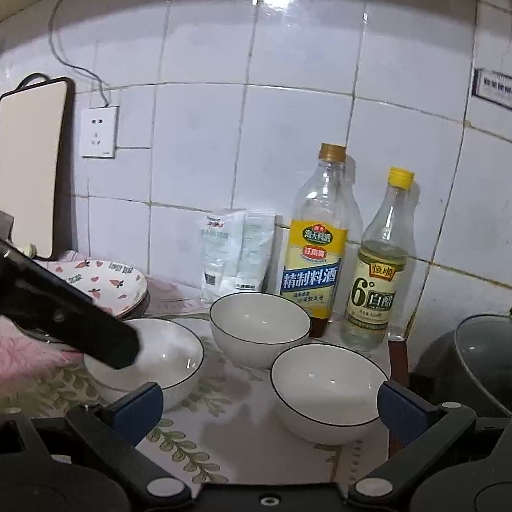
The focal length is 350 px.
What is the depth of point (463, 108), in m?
0.358
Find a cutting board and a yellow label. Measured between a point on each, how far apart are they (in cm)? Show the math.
Cutting board: pixel (33, 113), depth ≈ 51.6 cm
Yellow label: pixel (315, 243), depth ≈ 43.9 cm
Difference in the image plane ≈ 61.6 cm
Depth difference = 51.6 - 43.9 = 7.7 cm
Total distance = √(difference in the image plane² + depth difference²) = √(61.6² + 7.7²) = 62.1 cm
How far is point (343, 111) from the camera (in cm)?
41.3
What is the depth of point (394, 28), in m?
0.337
